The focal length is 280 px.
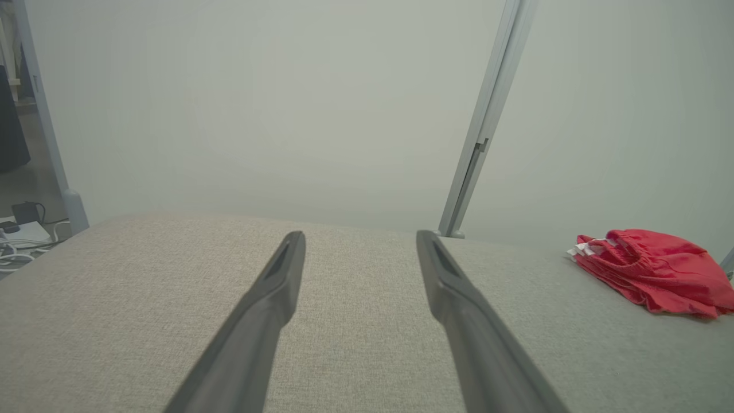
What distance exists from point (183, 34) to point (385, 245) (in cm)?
59.0

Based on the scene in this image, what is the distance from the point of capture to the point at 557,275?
40.5 cm

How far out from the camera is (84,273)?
10.98 inches

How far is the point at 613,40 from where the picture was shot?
1.978 ft

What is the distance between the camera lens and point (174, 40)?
1.822 ft

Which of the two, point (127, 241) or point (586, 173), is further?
point (586, 173)

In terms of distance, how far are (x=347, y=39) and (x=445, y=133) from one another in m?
0.301

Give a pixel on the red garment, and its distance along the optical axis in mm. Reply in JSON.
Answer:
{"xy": [653, 269], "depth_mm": 353}

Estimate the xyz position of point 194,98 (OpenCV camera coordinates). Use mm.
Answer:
(-379, -264, 607)

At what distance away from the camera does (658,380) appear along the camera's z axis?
25.0 cm

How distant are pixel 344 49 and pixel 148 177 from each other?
0.560 m

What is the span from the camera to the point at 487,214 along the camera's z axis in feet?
2.596

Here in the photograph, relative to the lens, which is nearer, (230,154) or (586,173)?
(230,154)

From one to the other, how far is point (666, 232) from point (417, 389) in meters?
1.101

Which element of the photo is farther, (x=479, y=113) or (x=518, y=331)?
(x=479, y=113)

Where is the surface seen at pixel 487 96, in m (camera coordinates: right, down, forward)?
(0.280, -0.286, 0.647)

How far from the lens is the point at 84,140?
2.065ft

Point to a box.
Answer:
[26, 229]

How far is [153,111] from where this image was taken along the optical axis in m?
0.612
